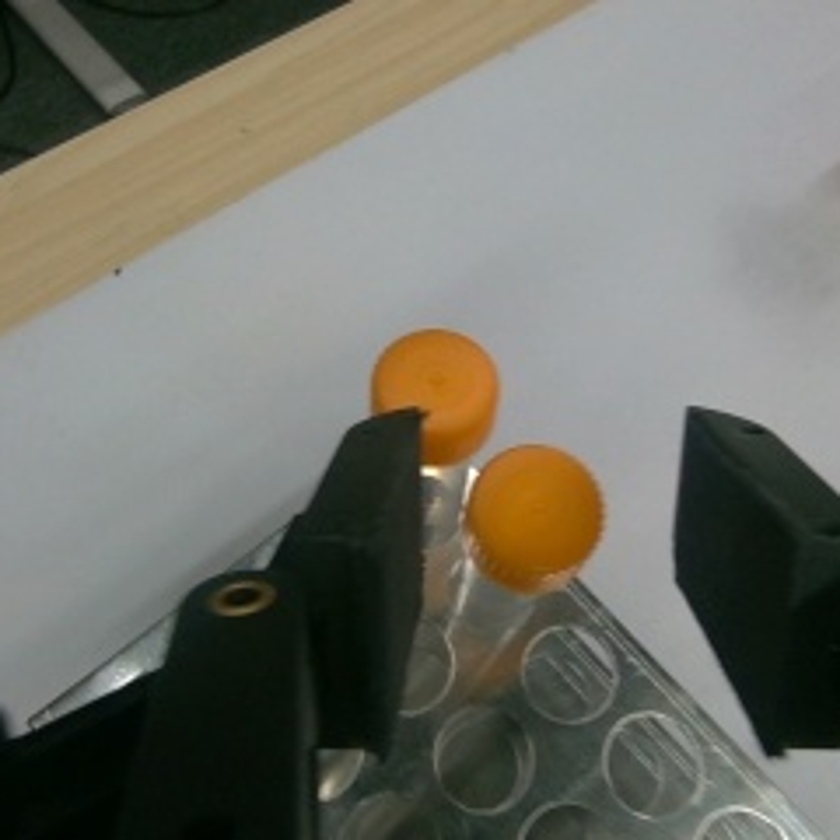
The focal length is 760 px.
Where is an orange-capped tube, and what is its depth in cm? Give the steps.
Location: (435, 376)
Endpoints: (392, 343), (486, 437)
Span in pixels = sqrt((486 - 392)**2 + (437 - 343)**2) = 133 px
Real span ~ 2.2 cm
Depth = focal length * real span / span in pixels = 760 * 2.2 / 133 = 12.6 cm
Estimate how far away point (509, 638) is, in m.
0.157
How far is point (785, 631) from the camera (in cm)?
7.4
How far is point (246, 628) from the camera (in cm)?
6.4
